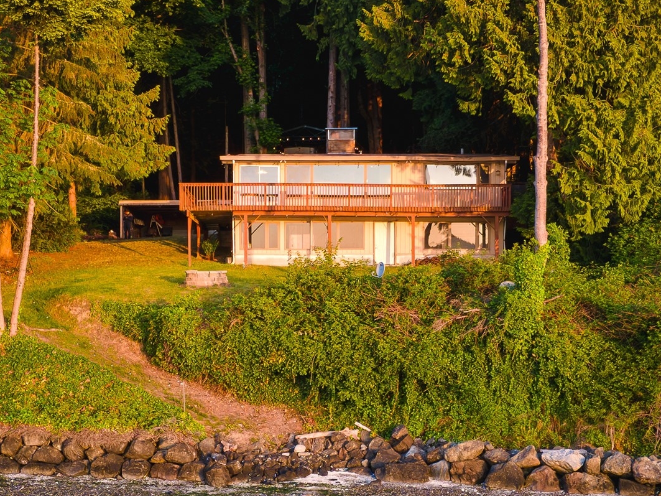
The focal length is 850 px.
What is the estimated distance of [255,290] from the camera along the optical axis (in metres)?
21.7

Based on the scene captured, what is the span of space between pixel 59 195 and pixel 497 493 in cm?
1894

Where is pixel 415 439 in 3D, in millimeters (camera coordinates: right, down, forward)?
(1865, 4199, 18547)

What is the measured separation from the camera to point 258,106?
129 ft

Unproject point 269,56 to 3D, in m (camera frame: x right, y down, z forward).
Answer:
(-3.24, -10.13, 45.25)

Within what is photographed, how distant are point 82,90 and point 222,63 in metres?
13.1

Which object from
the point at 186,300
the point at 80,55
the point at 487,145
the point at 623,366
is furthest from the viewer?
the point at 487,145

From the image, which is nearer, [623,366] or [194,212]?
[623,366]

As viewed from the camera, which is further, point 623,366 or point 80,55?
point 80,55

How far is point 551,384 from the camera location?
61.3ft

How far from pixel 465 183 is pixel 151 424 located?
58.5 feet

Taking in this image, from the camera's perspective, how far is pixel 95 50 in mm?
27754

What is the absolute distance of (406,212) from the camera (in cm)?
3086

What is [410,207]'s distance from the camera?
30795 mm

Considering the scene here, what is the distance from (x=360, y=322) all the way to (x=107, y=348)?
684 cm

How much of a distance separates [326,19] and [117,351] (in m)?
19.7

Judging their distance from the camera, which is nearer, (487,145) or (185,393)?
(185,393)

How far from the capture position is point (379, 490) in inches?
639

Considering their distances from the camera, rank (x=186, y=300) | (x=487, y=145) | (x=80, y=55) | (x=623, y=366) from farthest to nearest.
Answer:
(x=487, y=145)
(x=80, y=55)
(x=186, y=300)
(x=623, y=366)

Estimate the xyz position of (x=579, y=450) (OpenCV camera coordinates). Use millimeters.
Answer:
(5023, 4087, 17195)

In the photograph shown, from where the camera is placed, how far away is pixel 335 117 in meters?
40.1

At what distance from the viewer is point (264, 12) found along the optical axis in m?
42.3

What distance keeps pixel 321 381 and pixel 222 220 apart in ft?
52.7
